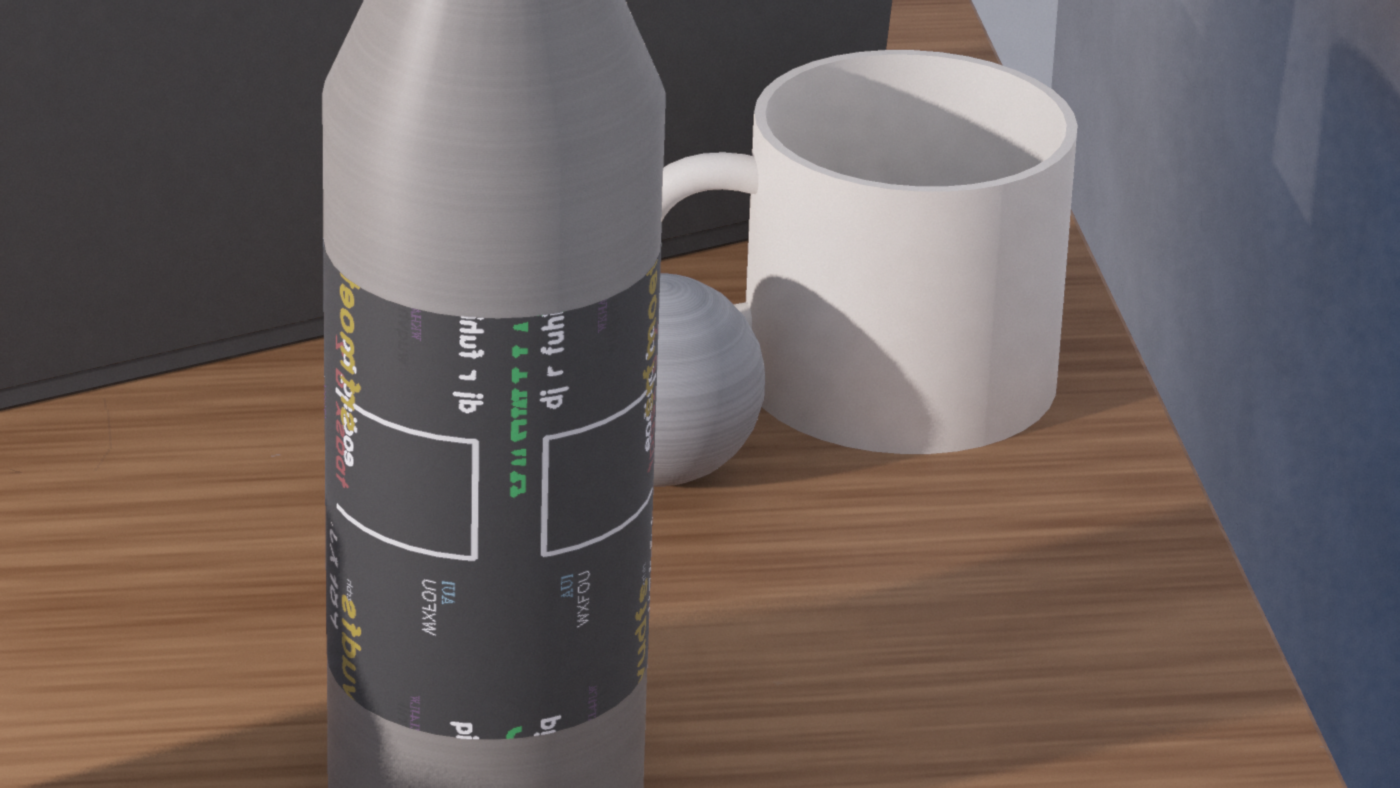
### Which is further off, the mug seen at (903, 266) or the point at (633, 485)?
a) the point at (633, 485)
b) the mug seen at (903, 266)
b

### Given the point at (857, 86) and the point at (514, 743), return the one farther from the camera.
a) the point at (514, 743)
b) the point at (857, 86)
b

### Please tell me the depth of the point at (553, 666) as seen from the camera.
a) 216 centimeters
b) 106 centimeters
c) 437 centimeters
b

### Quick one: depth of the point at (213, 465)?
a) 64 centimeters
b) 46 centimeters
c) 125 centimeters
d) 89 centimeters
c

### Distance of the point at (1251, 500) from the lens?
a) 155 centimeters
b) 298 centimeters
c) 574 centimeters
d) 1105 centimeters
a

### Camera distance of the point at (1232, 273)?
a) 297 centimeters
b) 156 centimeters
b

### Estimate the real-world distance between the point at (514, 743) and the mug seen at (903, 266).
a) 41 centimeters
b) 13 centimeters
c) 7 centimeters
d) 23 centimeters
d

